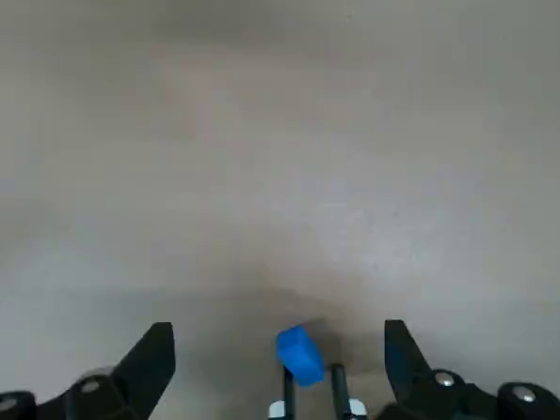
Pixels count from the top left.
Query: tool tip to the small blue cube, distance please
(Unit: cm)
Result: 11.3
